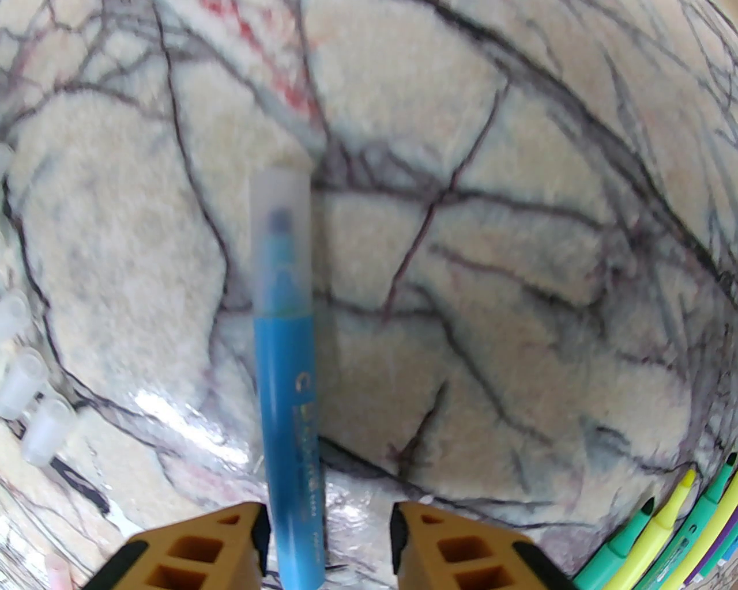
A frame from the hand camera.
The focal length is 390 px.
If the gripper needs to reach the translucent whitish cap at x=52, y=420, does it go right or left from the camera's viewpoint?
left

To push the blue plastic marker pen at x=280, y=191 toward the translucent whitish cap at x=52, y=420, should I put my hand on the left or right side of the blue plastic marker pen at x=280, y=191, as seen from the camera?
right

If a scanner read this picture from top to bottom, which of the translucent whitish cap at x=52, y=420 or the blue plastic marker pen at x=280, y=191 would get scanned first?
the blue plastic marker pen

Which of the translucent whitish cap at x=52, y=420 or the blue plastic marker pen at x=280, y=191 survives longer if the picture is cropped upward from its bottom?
the blue plastic marker pen

